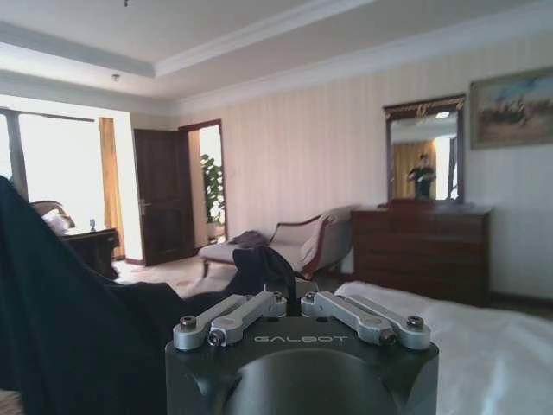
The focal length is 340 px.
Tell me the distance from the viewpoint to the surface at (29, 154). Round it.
13 ft

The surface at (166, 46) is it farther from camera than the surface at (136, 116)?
nope

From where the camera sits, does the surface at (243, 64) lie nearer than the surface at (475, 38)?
nope

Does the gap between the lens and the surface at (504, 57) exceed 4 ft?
yep

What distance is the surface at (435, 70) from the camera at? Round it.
10 ft

